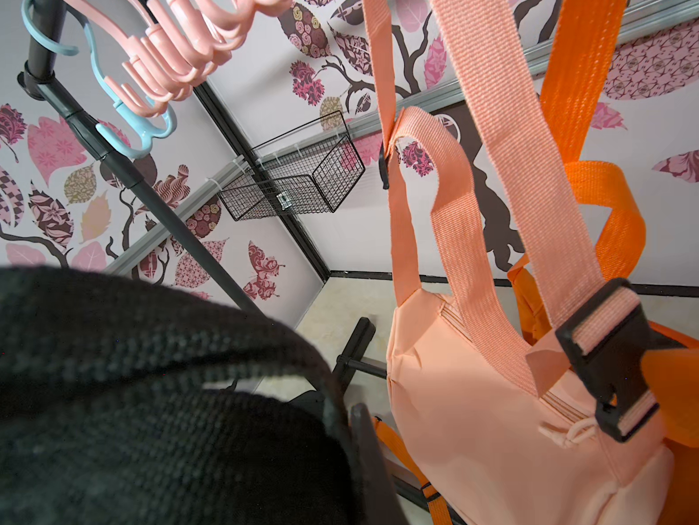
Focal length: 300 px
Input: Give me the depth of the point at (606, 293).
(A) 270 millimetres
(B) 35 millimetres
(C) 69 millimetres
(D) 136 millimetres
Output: (D)
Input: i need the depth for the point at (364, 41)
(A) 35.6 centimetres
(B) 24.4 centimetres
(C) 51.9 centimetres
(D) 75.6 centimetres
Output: (C)
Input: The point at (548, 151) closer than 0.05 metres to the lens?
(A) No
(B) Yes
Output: (A)
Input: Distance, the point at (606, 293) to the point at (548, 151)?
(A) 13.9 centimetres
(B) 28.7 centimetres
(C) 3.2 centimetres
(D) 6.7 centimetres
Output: (D)
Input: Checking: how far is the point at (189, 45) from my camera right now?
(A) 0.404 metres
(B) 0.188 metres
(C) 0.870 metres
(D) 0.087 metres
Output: (B)
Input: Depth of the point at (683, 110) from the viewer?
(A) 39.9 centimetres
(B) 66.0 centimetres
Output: (A)
